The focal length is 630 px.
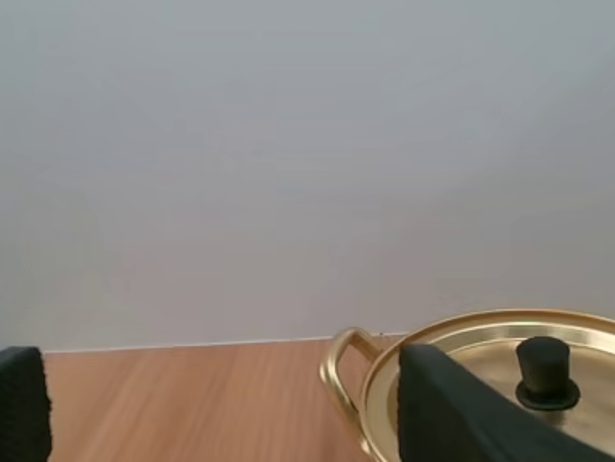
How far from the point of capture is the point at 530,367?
0.280 metres

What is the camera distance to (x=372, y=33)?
420 mm

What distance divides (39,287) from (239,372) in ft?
0.609

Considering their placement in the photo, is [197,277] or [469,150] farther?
[197,277]

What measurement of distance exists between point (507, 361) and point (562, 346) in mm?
51

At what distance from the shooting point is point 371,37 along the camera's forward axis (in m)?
0.421

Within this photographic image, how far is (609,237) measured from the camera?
46.4 cm

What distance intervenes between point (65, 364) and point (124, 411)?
10.4 cm

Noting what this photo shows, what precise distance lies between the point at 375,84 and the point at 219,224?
158mm

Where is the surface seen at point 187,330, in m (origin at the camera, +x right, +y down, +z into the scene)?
(-0.100, 0.083, 0.519)

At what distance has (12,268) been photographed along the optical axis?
0.509 meters

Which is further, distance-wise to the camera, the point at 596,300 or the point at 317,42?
the point at 596,300

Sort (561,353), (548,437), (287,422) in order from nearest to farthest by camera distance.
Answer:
1. (548,437)
2. (561,353)
3. (287,422)

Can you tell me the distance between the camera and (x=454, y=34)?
41.8cm

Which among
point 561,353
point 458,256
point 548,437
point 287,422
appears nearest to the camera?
point 548,437

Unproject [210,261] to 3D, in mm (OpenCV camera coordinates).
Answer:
(-77, 24, 495)

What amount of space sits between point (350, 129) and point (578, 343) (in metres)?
0.205

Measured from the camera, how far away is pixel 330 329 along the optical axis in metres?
0.511

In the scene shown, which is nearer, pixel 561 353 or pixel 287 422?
pixel 561 353

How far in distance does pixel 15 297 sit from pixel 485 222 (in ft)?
1.264

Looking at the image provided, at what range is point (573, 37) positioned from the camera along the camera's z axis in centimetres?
41.4

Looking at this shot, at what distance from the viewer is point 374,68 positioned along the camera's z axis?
0.429 meters

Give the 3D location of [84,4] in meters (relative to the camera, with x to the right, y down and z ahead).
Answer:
(-0.154, -0.156, 0.421)
